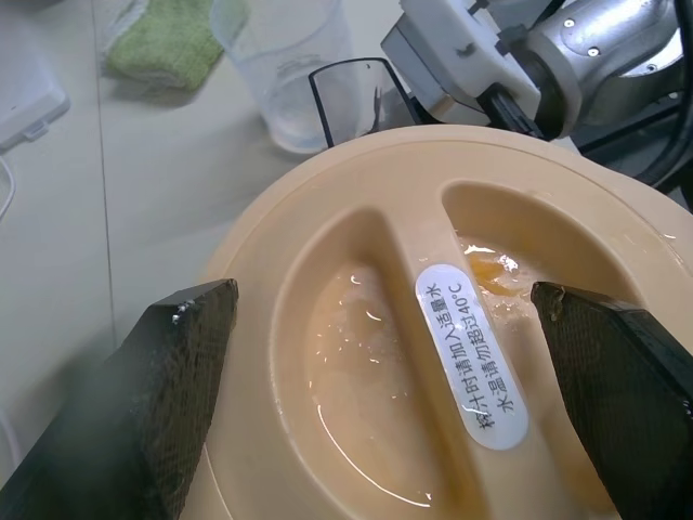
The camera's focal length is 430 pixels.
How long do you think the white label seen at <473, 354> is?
around 4.1cm

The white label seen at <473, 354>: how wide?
around 1.3cm

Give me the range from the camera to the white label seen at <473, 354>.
around 9.1cm

